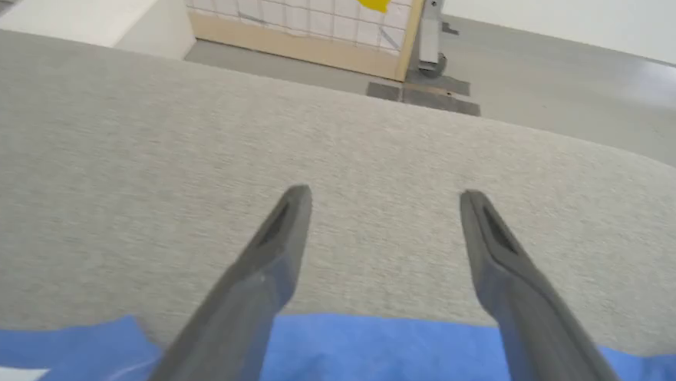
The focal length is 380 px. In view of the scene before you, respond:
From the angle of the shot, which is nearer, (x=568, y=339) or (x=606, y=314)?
(x=568, y=339)

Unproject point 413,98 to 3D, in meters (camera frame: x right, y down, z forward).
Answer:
(0.162, -0.194, 0.778)

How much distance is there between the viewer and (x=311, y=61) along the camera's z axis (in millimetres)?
812

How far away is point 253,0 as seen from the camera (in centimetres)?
72.3

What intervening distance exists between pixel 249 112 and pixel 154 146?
0.06 metres

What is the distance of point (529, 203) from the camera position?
23.8cm

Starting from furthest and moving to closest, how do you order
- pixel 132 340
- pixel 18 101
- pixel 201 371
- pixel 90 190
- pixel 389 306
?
1. pixel 18 101
2. pixel 90 190
3. pixel 389 306
4. pixel 132 340
5. pixel 201 371

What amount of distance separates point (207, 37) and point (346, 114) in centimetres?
67.8

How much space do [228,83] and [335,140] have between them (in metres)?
0.10

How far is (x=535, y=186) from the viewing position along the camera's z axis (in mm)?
248

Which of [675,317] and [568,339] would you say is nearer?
[568,339]

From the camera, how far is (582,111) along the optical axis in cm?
79.8

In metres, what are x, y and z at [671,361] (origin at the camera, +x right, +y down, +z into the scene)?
(0.173, 0.089, 0.183)

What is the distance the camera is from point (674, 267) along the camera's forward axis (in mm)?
224

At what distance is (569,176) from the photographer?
10.18 inches

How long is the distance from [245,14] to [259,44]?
68mm

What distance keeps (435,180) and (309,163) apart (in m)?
0.08

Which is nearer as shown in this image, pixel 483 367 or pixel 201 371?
pixel 201 371

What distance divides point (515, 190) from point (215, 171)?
7.52 inches

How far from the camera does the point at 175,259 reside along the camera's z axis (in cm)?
19.7

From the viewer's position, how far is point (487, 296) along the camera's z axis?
8.4cm

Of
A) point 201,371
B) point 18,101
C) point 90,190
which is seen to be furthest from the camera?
point 18,101

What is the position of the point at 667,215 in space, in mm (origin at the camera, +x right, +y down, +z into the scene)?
(235, 19, 249)
